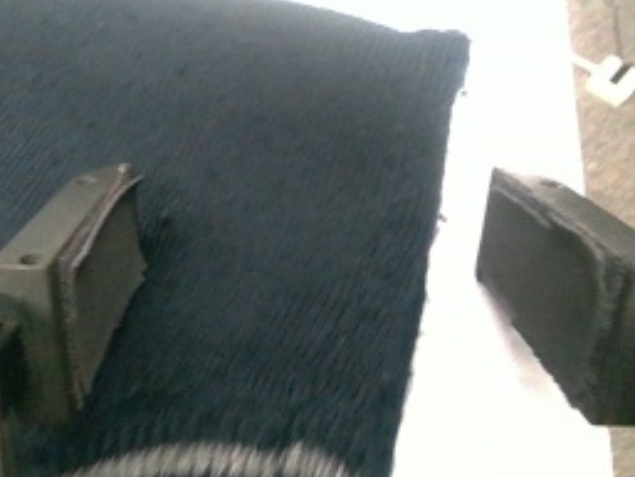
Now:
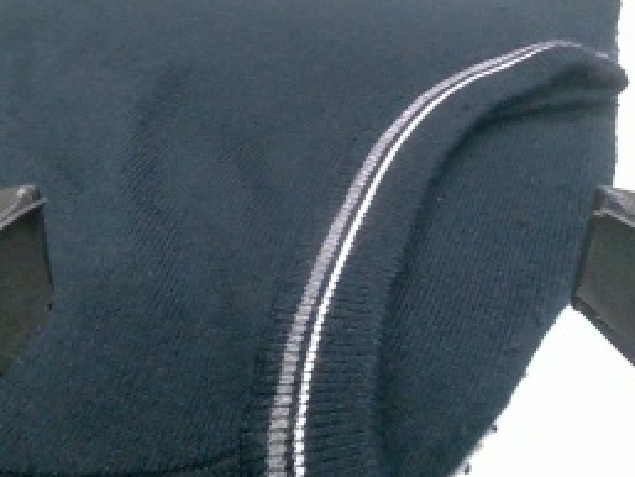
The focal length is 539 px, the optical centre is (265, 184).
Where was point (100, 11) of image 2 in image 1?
out of view
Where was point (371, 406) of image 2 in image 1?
out of view
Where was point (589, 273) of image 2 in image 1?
on the gripper
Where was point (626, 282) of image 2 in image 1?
on the gripper
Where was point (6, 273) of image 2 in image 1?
on the gripper
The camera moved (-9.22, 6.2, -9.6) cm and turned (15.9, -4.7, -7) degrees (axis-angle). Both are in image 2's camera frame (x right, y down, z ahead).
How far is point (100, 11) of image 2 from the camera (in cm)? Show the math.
In image 1: out of view, so can't triangulate
Depth by eye ≈ 27.4 cm
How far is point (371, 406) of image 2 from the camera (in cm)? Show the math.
In image 1: out of view, so can't triangulate
Depth by eye ≈ 12.3 cm
